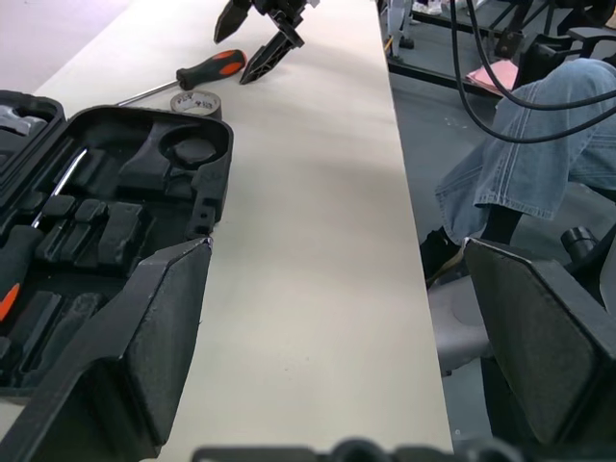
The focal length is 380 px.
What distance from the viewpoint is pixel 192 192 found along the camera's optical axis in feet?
0.92

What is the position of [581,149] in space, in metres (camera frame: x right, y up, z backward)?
(0.562, 0.171, -0.775)

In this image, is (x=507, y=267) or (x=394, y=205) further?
(x=394, y=205)

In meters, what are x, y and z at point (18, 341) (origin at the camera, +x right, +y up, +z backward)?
(-0.149, -0.056, -0.194)

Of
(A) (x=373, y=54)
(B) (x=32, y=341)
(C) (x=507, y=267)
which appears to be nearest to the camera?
(C) (x=507, y=267)

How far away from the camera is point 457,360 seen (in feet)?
1.34

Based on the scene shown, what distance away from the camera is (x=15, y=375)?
7.15 inches

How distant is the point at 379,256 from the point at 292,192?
0.09 meters

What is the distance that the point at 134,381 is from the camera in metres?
0.06

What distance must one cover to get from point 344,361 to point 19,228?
215mm

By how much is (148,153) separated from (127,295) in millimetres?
257

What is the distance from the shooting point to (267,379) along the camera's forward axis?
20.9 centimetres

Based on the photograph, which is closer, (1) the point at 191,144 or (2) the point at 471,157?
(1) the point at 191,144

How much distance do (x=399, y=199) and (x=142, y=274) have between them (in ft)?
0.90

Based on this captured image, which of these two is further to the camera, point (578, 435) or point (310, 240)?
point (310, 240)

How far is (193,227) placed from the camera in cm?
24.9

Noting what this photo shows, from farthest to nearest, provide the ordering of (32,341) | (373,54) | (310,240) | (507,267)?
(373,54), (310,240), (32,341), (507,267)

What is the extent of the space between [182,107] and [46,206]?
0.15 meters

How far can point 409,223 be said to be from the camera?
0.30 m

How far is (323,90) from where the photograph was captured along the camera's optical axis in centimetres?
41.4

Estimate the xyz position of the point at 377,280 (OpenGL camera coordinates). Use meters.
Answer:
(0.048, -0.033, -0.262)

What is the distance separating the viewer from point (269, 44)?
0.40 meters

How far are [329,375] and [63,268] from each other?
0.17m
